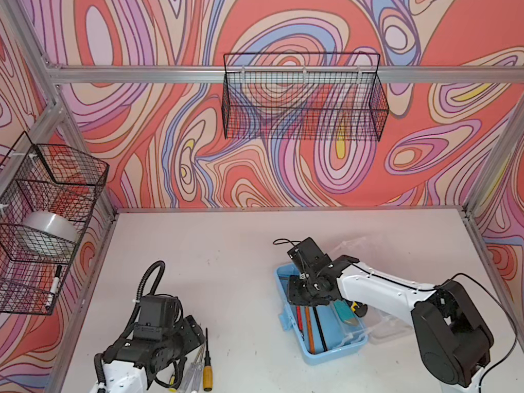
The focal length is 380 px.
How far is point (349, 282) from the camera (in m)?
0.68
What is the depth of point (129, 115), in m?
1.03
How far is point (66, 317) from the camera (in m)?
1.02
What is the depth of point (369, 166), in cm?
117.5
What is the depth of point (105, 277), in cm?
108.9
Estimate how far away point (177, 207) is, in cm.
126.7
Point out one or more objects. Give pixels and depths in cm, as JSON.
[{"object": "silver tape roll", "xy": [48, 234], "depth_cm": 71.2}]
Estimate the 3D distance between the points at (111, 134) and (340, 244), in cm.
70.9
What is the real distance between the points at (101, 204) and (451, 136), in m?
1.09
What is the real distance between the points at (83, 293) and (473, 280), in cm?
99.8
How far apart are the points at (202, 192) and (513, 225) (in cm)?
93.8
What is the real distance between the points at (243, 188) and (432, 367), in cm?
82.1
